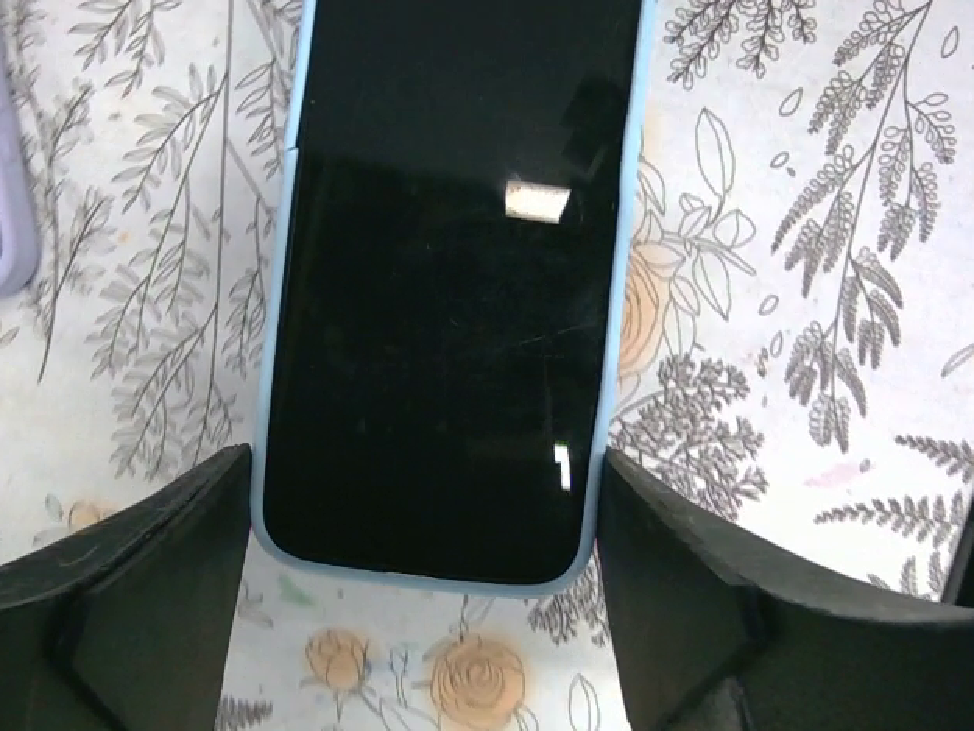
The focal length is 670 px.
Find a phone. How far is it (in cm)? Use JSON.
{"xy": [440, 382], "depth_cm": 13.4}
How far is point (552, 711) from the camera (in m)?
0.19
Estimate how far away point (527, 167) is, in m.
0.13
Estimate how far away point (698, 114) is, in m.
0.16
